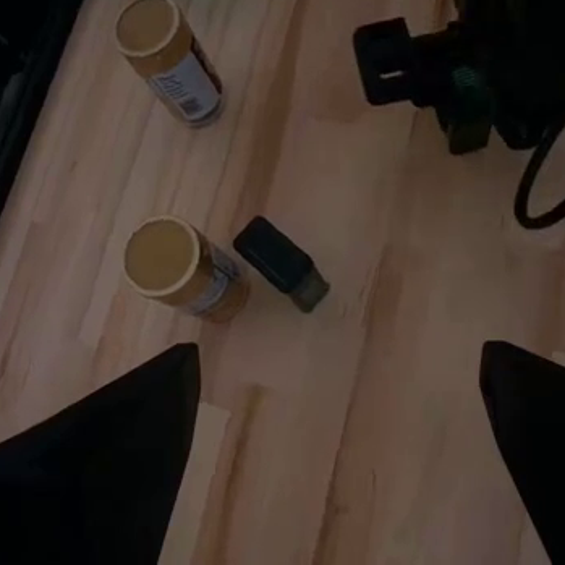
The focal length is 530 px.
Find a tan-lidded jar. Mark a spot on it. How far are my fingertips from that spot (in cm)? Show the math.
Where the fingertips would meet: at (345, 369), depth: about 11.0 cm
Tan-lidded jar: at (157, 44), depth: about 40.3 cm
Forward = object depth - fingertip depth = 40.3 - 11.0 = 29.3 cm
Right of the fingertips: about -11.8 cm
Down from the fingertips: about -20.0 cm
Straight-line distance = sqrt(forward^2 + right^2 + down^2) = sqrt(29.3^2 + (-11.8)^2 + (-20.0)^2) = 37.4 cm
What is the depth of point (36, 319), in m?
0.496
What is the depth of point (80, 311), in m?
0.487
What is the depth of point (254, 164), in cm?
48.5
